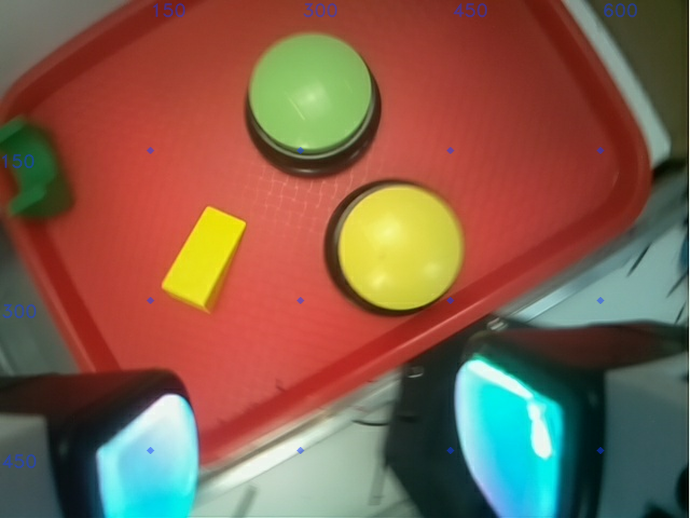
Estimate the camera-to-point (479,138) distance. ~0.232m
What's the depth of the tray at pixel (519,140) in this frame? ~0.232m
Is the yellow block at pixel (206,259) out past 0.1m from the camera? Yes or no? yes
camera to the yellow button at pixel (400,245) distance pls ~0.194m
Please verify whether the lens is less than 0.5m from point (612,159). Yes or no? yes
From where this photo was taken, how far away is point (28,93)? ~0.235m
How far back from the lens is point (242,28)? ~0.236m
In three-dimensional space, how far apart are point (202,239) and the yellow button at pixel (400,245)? ~0.120m
